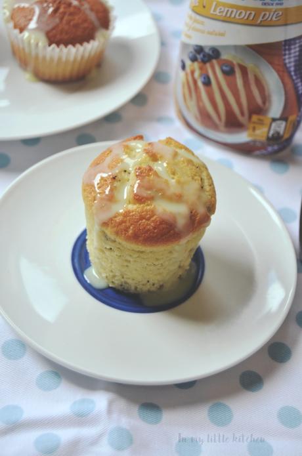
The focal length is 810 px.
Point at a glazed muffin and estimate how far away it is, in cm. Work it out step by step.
Pixel: (145, 212)
Edge pixels: (129, 290), (162, 140)
Span in pixels = sqrt((162 - 129)^2 + (290 - 140)^2) = 154 px
Real span: about 7.6 cm
Depth = focal length * real span / span in pixels = 810 * 7.6 / 154 = 40.0 cm
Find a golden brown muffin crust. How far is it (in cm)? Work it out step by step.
Pixel: (142, 204)
Edge pixels: (86, 204), (215, 192)
Span in pixels = sqrt((215 - 86)^2 + (204 - 192)^2) = 130 px
Real span: about 6.2 cm
Depth = focal length * real span / span in pixels = 810 * 6.2 / 130 = 38.6 cm
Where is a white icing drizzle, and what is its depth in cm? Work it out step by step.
Pixel: (144, 184)
Edge pixels: (86, 171), (202, 197)
Span in pixels = sqrt((202 - 86)^2 + (197 - 171)^2) = 119 px
Real span: about 5.8 cm
Depth = focal length * real span / span in pixels = 810 * 5.8 / 119 = 39.5 cm
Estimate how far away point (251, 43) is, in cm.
45.9
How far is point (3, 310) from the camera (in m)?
0.39
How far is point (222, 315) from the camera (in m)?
0.41
